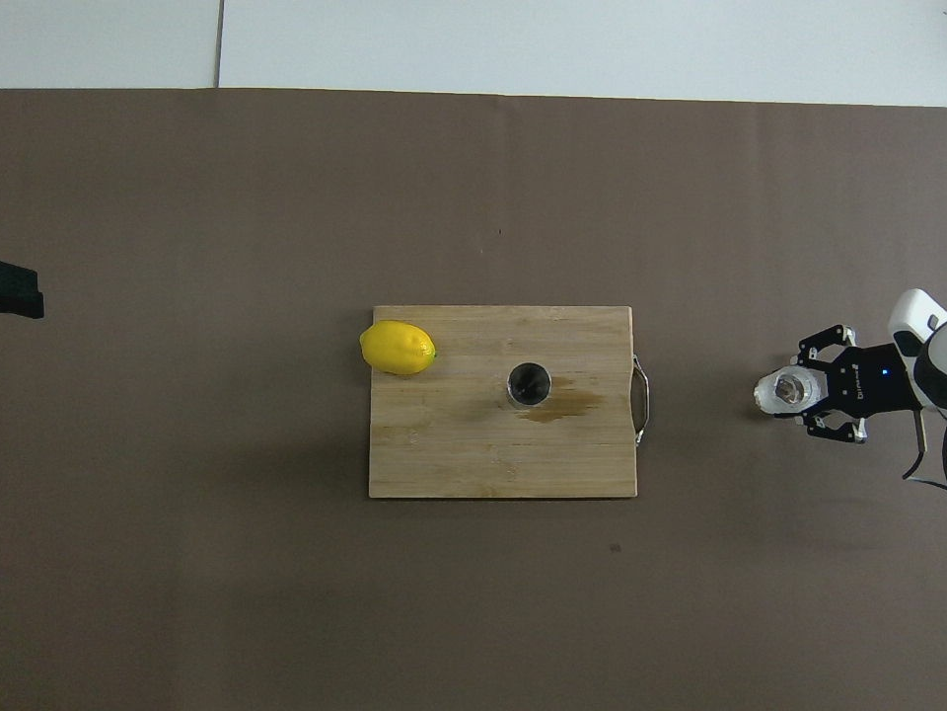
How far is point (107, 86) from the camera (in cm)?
93.4
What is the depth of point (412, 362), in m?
0.814
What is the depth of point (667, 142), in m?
0.928
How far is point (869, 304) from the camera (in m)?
0.892
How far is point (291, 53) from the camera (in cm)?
93.9
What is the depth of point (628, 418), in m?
0.858
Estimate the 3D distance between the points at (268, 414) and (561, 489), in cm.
38.4
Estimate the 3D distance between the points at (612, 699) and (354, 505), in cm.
39.5
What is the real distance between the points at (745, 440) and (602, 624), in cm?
29.4
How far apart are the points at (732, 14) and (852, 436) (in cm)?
61.3
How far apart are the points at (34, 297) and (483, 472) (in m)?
0.507
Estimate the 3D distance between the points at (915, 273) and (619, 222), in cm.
39.9
